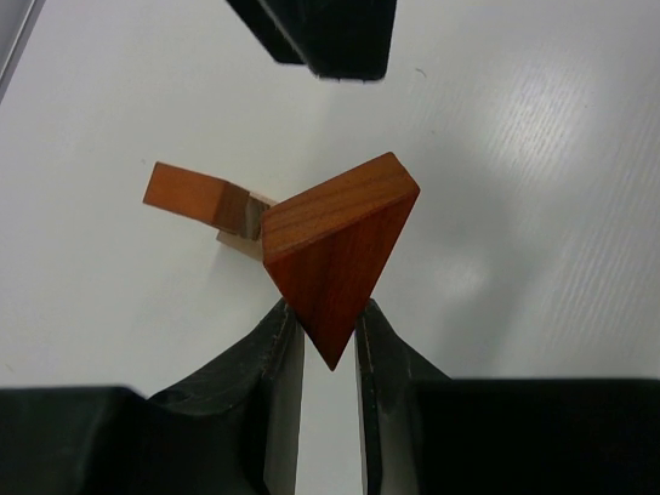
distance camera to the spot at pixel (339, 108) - 0.393 m.
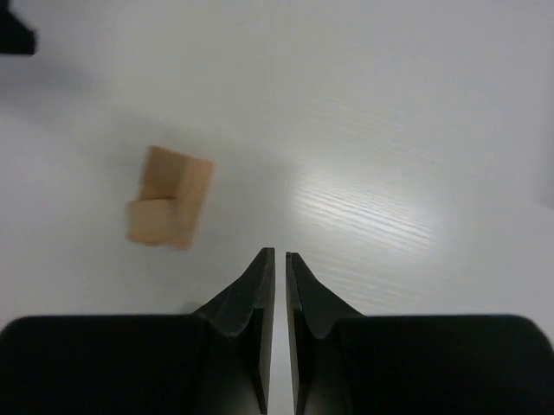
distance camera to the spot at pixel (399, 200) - 0.290 m.
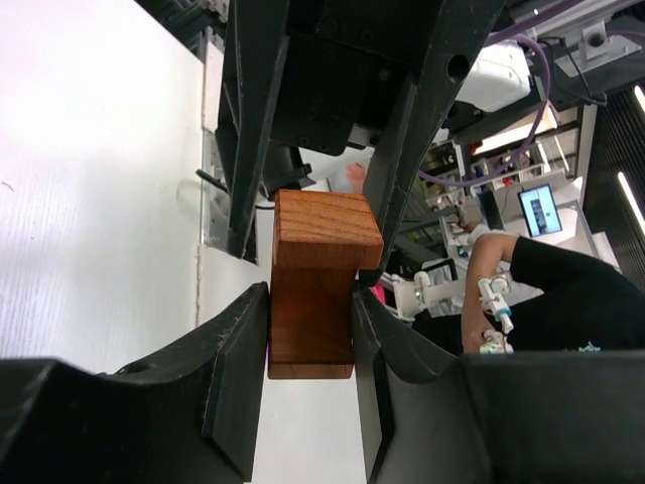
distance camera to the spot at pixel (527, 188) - 3.043 m.
